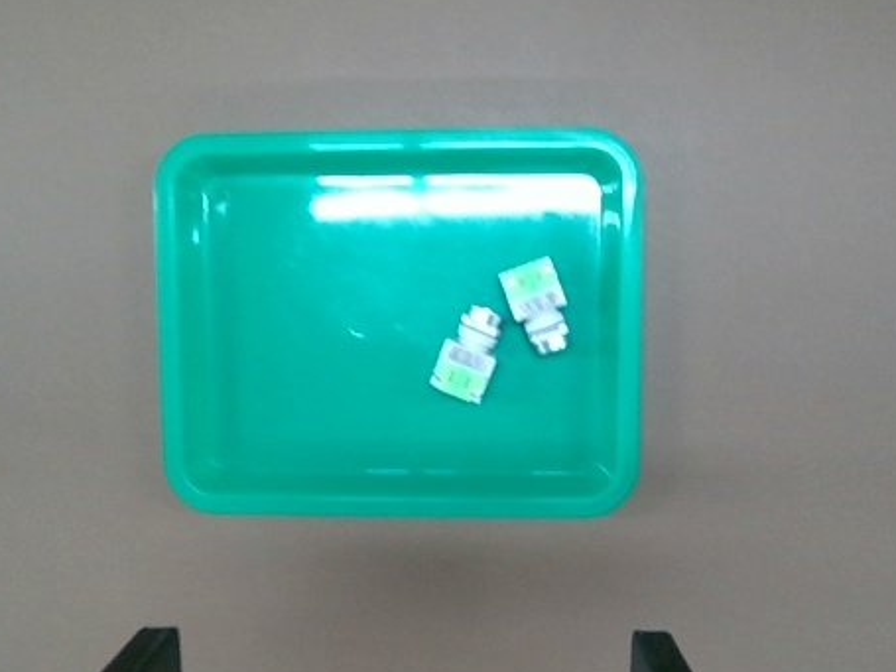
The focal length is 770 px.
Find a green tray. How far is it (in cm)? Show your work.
Position in the image: (256, 391)
Edges: (158, 323), (640, 323)
Apparent size = 640 − 158 = 482 px
True size ≈ 33.5 cm
Distance = focal length × true size ÷ apparent size = 770 × 33.5 ÷ 482 = 53.5 cm
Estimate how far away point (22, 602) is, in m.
0.589
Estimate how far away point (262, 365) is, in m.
0.559
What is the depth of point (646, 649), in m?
0.140
